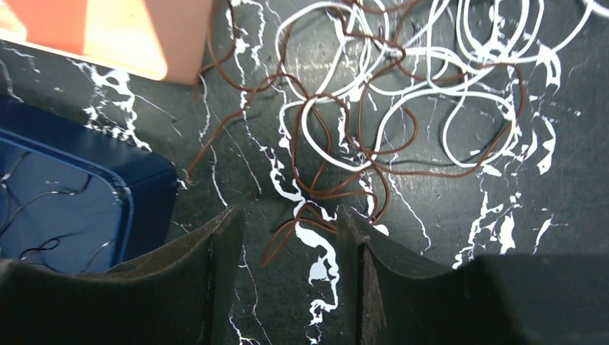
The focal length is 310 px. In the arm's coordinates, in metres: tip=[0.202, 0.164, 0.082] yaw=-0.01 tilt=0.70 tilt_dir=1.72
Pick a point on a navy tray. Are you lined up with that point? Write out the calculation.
Navy tray: at (90, 187)
Spot straight below the gripper: (305, 183)
Gap right in the picture ~ -0.160 m
Gap up in the picture ~ -0.006 m
Picture right, in the arm's axes = (cos(yaw), sin(yaw)) = (cos(-0.01), sin(-0.01)) = (1.000, -0.010)
Picture up, in the arm's axes = (-sin(yaw), cos(yaw)) = (0.010, 1.000)
Move = gap right * picture right + gap up * picture up = -0.160 * (1.000, -0.010) + (-0.006) * (0.010, 1.000) = (-0.160, -0.004) m
Goal = tip + move = (0.202, 0.164) + (-0.160, -0.004) = (0.042, 0.160) m
Length of the move = sqrt((-0.160)**2 + (-0.004)**2) = 0.160 m
Lined up (within 0.02 m)? 0.160 >= 0.02, so no
